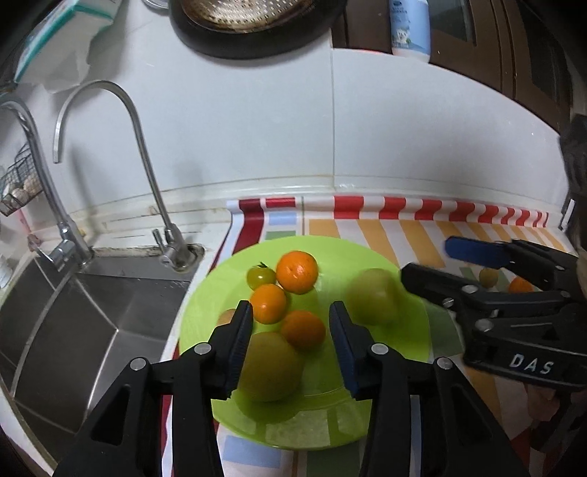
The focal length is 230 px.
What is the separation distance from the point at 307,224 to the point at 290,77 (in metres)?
0.21

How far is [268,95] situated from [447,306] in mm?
294

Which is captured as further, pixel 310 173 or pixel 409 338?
pixel 310 173

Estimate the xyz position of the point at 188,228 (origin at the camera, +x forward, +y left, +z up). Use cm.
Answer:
(34.5, 16.9, 3.4)

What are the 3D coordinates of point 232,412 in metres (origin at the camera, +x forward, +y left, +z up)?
(0.124, 0.041, -0.114)

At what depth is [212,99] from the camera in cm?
24.3

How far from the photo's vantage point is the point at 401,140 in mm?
267

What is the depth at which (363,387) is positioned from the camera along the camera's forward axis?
0.07 metres

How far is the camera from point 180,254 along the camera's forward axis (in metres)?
0.29

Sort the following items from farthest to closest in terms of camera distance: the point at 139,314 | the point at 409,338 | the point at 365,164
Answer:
the point at 365,164, the point at 139,314, the point at 409,338

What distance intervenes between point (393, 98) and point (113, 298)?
19.37 inches

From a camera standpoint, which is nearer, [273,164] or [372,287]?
[372,287]

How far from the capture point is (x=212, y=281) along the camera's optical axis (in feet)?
0.73

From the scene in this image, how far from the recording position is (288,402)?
136mm

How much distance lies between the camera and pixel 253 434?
110 millimetres

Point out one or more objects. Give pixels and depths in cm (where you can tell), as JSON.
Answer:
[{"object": "sink", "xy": [73, 330]}, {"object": "green plate", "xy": [367, 415]}, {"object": "small green tomato", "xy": [261, 277], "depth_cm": 21.1}, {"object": "mandarin", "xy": [296, 272], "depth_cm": 20.4}, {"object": "orange", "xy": [303, 329], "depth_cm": 15.6}, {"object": "larger yellow fruit", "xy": [270, 367], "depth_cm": 12.4}]

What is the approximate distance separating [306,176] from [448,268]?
23.4 centimetres

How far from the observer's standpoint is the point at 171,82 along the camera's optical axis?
21.9 centimetres
